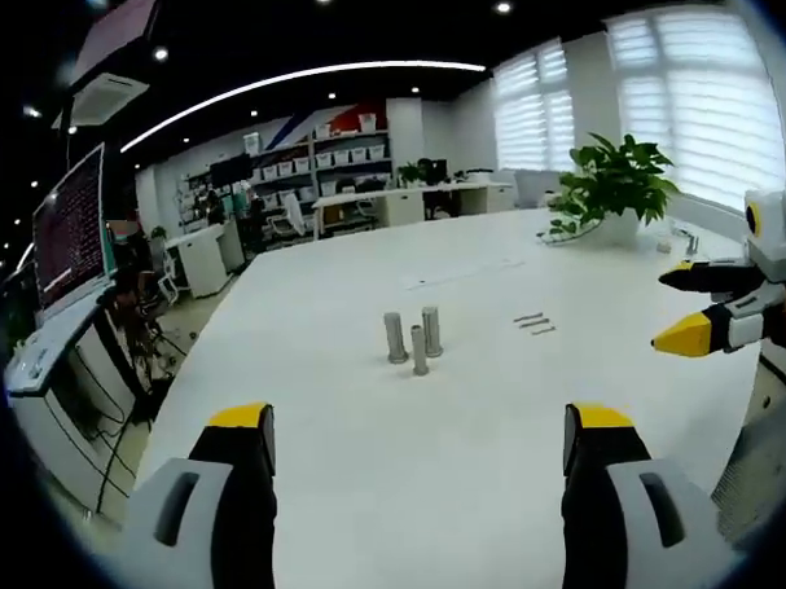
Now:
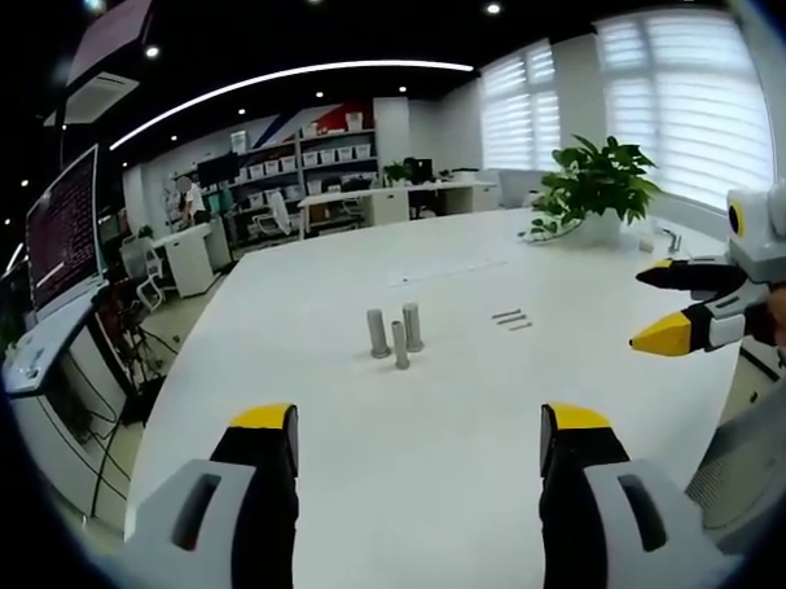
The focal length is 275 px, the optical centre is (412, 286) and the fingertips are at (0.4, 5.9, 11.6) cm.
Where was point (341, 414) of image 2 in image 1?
[355, 420]
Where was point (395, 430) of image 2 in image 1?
[413, 438]
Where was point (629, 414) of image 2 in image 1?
[651, 415]
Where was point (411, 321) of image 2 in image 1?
[430, 325]
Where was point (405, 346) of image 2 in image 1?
[424, 351]
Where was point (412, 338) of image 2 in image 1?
[431, 342]
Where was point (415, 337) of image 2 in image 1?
[434, 341]
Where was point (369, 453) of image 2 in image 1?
[384, 461]
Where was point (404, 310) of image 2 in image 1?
[424, 313]
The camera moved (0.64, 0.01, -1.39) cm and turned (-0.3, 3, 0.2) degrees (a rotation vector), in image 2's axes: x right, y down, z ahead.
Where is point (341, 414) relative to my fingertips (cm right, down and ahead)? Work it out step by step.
Match in image 1: (355, 420)
Lens distortion: small
Corrected for the turn = (355, 420) rotated by (0.3, -3, -0.2) degrees = (340, 420)
Shift in y = 420 - 414 = 6 px, too small to triangulate
Estimated depth: about 26.7 cm
Right of the camera: about -7.7 cm
Down from the camera: about 13.9 cm
Offset = (right, down, depth) - fingertips = (-7.7, 13.9, 26.7) - (0.4, 5.9, 11.6) = (-8.1, 8.0, 15.1) cm
Would closing now pinch that exact spot? no
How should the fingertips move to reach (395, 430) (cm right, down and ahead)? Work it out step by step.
Match in image 1: (413, 438)
Lens distortion: too large to triangulate
Estimated depth: about 24.6 cm
Right of the camera: about -1.7 cm
Down from the camera: about 14.3 cm
Offset = (right, down, depth) - fingertips = (-1.7, 14.3, 24.6) - (0.4, 5.9, 11.6) = (-2.1, 8.4, 13.0) cm
Would closing now pinch that exact spot? no
